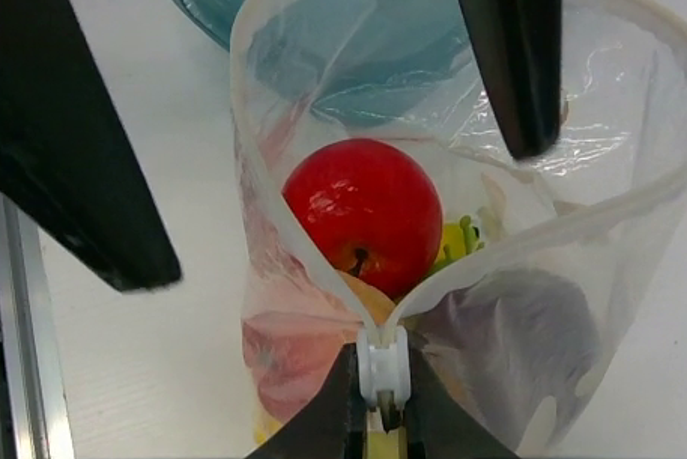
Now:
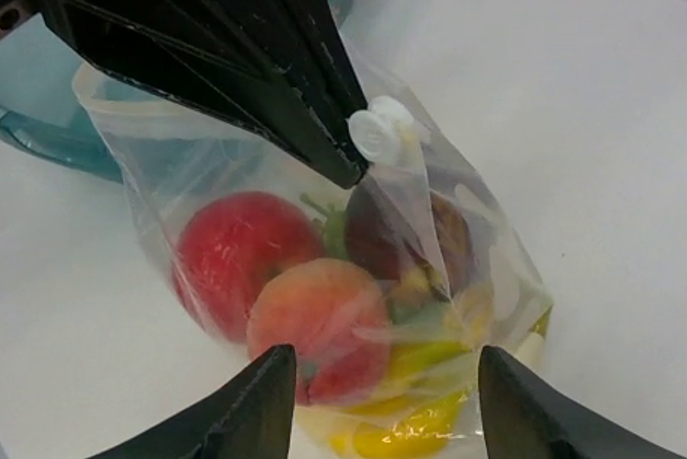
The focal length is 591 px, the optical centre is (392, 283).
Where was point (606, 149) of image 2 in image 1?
out of view
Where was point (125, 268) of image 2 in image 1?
[230, 167]
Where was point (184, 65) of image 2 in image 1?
moved
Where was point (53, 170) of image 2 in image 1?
[196, 37]
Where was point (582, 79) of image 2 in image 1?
out of view
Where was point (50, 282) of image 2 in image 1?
[152, 149]
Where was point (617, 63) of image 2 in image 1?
out of view
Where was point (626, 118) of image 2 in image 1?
out of view
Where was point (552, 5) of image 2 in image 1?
out of view
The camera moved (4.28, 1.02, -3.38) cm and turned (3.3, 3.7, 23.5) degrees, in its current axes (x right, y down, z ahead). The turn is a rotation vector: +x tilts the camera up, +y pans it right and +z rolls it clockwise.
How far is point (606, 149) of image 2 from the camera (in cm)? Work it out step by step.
In image 1: out of view, so can't triangulate
Estimated depth ≈ 48.8 cm
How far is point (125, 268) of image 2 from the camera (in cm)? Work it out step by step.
In image 1: (230, 167)
Lens distortion: small
Without the rotation = (230, 167) rotated by (-3.3, -3.7, -23.5) degrees = (164, 282)
Parallax in x = 164 - 125 = 39 px
Pixels from centre = 164 - 392 = -228 px
Depth = (focal length * move right - pixels from centre * move ahead) / parallax = (591 * 4.28 - (-228) * (-3.38)) / 39 = (2529.48 - 770.64) / 39 = 1758.84 / 39 = 45.1 cm
